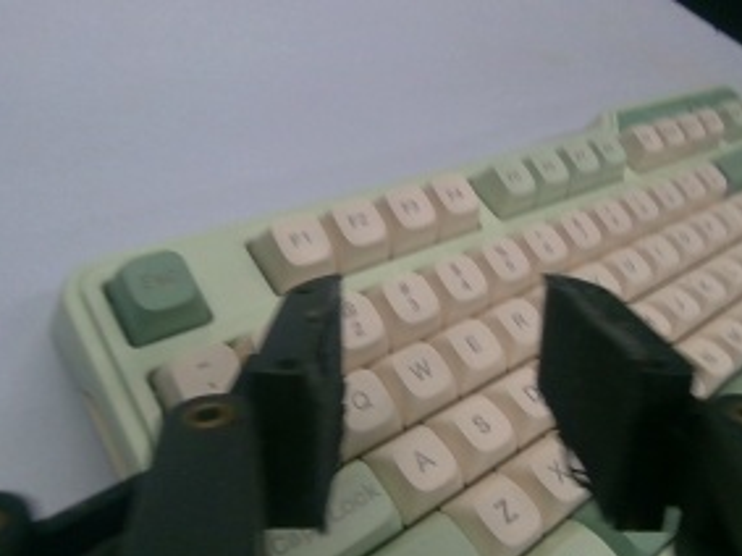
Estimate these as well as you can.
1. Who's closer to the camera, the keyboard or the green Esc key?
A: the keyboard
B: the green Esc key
B: the green Esc key
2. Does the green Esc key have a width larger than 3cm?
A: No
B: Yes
A: No
